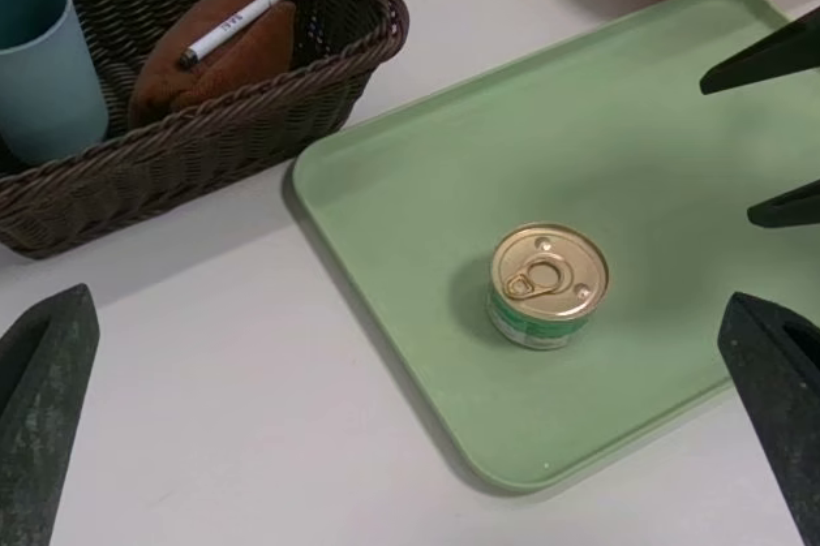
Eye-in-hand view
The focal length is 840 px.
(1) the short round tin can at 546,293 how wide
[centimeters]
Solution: My estimate is 6 centimeters.
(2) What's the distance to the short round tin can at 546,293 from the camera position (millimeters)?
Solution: The depth is 459 millimeters.
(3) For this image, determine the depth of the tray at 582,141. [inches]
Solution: 22 inches from the camera.
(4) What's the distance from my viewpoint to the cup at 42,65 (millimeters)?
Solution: That's 457 millimeters.
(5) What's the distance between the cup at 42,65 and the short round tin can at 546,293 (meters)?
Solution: Roughly 0.30 meters in a straight line.
